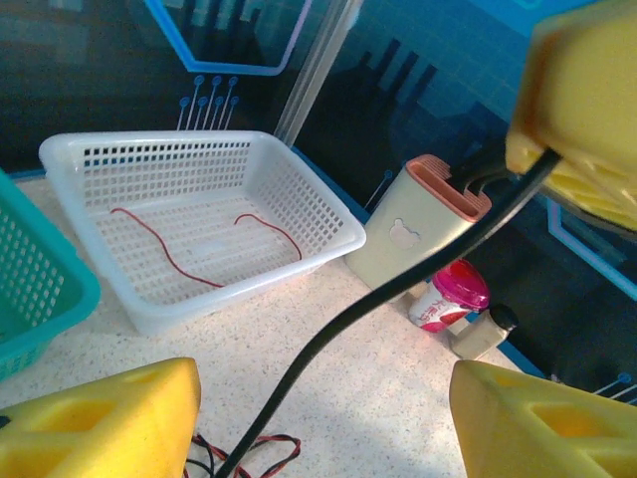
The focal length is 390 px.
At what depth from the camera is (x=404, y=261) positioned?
596mm

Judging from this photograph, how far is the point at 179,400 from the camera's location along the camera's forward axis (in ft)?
0.273

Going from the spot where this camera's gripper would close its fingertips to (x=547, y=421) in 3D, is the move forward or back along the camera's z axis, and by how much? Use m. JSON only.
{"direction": "back", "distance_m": 0.022}

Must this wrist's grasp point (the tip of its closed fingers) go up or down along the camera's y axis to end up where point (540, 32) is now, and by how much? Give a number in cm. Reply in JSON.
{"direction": "up", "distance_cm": 6.5}

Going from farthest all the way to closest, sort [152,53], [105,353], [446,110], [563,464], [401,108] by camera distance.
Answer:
[401,108]
[446,110]
[152,53]
[105,353]
[563,464]

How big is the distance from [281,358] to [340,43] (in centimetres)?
60.8

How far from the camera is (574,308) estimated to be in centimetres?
65.7

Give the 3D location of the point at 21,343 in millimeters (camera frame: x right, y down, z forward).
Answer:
(-208, 73, 268)

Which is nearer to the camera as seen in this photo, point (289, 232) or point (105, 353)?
point (105, 353)

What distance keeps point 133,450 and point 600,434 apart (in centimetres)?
7.8

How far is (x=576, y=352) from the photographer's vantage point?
0.675 m

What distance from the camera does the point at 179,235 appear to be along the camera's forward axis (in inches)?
21.11

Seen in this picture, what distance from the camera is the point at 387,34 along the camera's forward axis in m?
0.707

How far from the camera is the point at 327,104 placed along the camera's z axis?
2.699 feet

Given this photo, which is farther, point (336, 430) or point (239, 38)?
point (239, 38)

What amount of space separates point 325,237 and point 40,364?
382 millimetres

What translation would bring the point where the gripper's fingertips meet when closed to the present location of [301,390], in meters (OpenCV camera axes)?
(-0.022, 0.147, 0.366)

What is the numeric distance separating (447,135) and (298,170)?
0.289 m

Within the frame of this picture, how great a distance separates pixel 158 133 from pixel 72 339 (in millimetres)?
271

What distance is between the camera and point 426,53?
26.69 inches

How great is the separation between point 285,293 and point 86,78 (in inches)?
15.21

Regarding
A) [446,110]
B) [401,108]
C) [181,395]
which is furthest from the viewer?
[401,108]

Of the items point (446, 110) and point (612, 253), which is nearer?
point (612, 253)

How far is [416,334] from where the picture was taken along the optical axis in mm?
621

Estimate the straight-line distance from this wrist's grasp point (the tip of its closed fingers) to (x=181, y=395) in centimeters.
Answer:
3.2

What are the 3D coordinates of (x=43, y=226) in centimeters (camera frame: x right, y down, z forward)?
(-24.3, -1.1, 33.9)

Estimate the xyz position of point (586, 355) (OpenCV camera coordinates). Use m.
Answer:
(0.467, 0.203, 0.667)
